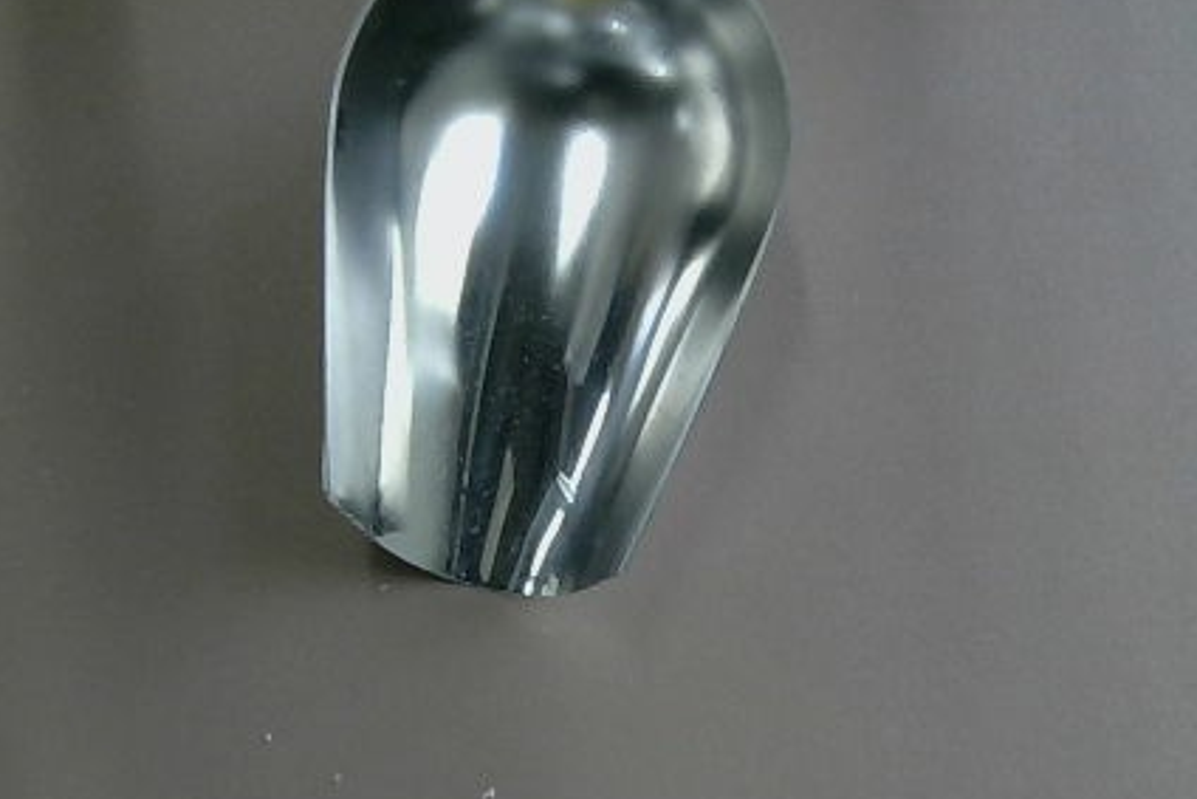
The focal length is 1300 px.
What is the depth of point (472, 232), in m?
0.282
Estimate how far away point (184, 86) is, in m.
0.317
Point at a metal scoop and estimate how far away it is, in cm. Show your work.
Pixel: (543, 255)
Edges: (324, 183), (775, 211)
Size in the image = sqrt((775 - 324)^2 + (211 - 183)^2) = 452 px
Real size: about 9.5 cm
Distance = focal length * real size / size in the image = 1300 * 9.5 / 452 = 27.3 cm
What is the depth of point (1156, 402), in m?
0.299
